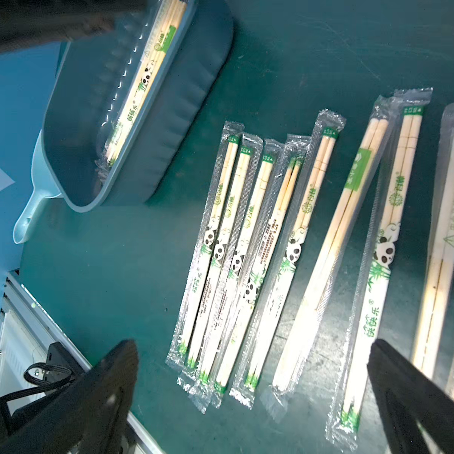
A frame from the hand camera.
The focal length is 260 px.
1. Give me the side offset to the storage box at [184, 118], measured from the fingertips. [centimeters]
6.4 centimeters to the left.
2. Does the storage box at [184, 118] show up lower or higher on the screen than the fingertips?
Higher.
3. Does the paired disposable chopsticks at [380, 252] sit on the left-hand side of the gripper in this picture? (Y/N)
N.
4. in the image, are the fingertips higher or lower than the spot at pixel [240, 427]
Higher.
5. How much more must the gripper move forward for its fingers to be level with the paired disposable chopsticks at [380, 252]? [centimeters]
8.0 centimeters.
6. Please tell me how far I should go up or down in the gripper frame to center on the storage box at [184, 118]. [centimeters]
5.8 centimeters up.
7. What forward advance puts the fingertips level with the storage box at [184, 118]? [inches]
8.0 inches.
